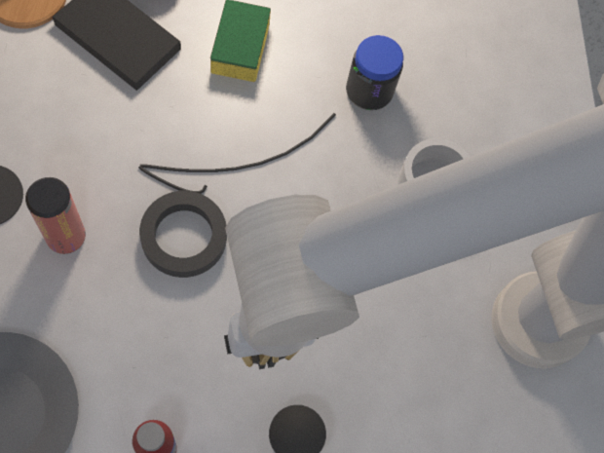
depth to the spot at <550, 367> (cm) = 115.0
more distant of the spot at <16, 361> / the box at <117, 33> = box at <117, 33>
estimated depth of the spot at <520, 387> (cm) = 114.2
